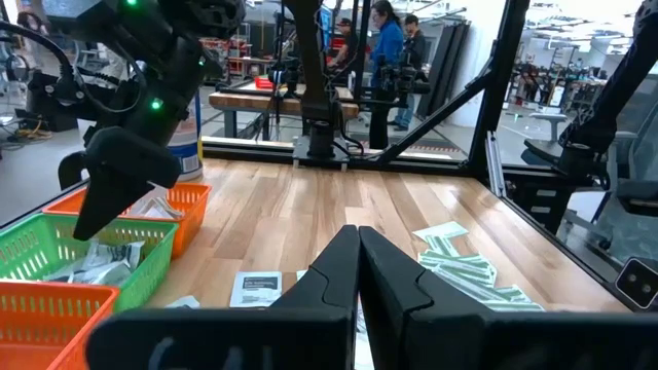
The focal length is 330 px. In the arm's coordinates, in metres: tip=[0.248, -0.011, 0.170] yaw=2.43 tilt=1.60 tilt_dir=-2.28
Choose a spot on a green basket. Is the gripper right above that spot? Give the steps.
Green basket: at (39, 247)
Going straight down, the gripper lands: below the image
Gap right in the image ~ -0.316 m
Gap up in the image ~ 0.217 m
Image right, in the arm's axes = (cos(yaw), sin(yaw)) = (cos(2.43), sin(2.43)) = (-0.757, 0.653)
Image up, in the arm's axes = (-sin(yaw), cos(yaw)) = (-0.653, -0.757)
Move = gap right * image right + gap up * image up = -0.316 * (-0.757, 0.653) + 0.217 * (-0.653, -0.757) = (0.098, -0.371) m
Target = tip + move = (0.248, -0.011) + (0.098, -0.371) = (0.346, -0.382) m
Length of the move = sqrt(0.098**2 + (-0.371)**2) = 0.384 m
Lined up (within 0.02 m)? 0.384 >= 0.02, so no
